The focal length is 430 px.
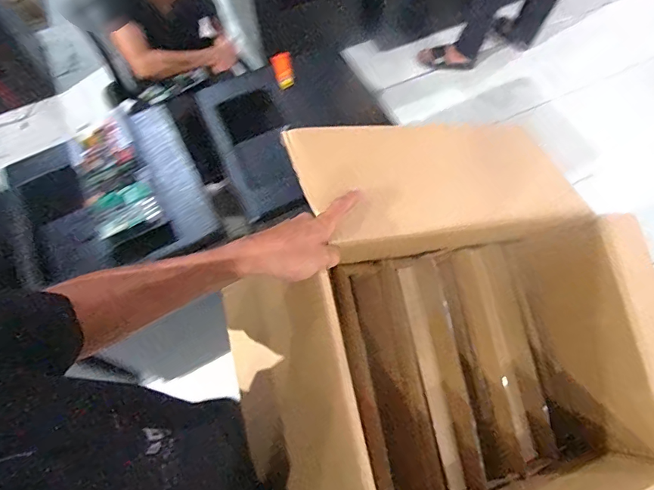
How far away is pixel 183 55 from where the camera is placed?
141.4 cm

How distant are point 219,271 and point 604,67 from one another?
6.843 feet

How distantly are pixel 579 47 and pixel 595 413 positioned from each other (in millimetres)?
1830

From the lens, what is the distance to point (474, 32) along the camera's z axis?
1925 mm

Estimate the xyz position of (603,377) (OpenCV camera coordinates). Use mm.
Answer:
(440, 211, 692)

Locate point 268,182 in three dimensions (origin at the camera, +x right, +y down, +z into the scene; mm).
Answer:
(-129, -137, 944)

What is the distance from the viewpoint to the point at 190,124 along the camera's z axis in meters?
1.02

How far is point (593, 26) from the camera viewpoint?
76.76 inches

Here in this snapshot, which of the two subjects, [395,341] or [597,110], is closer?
[395,341]

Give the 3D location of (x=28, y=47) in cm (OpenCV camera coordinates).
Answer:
(-130.2, -86.1, 186.9)

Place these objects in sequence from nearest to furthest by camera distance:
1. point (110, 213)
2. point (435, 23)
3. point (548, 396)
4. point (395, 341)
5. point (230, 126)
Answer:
1. point (395, 341)
2. point (548, 396)
3. point (110, 213)
4. point (230, 126)
5. point (435, 23)

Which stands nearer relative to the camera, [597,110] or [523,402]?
[523,402]

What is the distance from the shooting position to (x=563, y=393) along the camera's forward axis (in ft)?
2.39

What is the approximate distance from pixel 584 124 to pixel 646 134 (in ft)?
0.77

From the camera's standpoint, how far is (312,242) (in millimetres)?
442

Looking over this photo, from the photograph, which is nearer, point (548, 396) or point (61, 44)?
point (548, 396)

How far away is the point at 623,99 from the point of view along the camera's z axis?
1.78m

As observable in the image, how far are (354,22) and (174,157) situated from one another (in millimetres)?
1416

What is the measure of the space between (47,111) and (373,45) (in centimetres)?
153.0

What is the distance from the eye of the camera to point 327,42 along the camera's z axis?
2072 mm

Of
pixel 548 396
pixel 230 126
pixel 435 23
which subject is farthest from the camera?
pixel 435 23

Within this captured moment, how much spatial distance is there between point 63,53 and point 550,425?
2.29m

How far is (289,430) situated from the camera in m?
0.51
